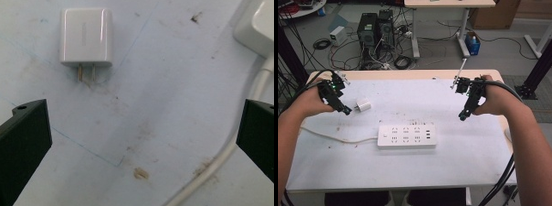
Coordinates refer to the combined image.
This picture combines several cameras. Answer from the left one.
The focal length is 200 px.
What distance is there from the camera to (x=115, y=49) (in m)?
0.201

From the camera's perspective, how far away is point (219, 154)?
203 millimetres

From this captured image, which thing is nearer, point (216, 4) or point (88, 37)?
point (88, 37)

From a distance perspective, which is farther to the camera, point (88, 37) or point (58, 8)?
point (58, 8)

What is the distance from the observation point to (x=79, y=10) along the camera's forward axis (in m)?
0.173

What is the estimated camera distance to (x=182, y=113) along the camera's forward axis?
203 millimetres

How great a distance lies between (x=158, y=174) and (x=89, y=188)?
7.0 centimetres

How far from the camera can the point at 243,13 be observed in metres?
0.205

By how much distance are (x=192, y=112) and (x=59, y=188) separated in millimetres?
154

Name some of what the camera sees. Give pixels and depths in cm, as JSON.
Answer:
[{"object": "white USB charger plug", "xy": [84, 37], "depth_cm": 17.2}]

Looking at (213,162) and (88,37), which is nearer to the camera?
(88,37)

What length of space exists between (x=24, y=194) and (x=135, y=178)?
115mm

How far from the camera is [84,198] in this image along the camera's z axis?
0.643ft

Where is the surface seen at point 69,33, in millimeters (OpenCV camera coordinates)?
(-60, -61, 173)

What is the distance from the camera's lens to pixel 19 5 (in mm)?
197

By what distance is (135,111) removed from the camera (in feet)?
0.657

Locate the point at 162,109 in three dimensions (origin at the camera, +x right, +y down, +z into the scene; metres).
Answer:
(0.025, 0.007, 0.202)

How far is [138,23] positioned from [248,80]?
12.6cm
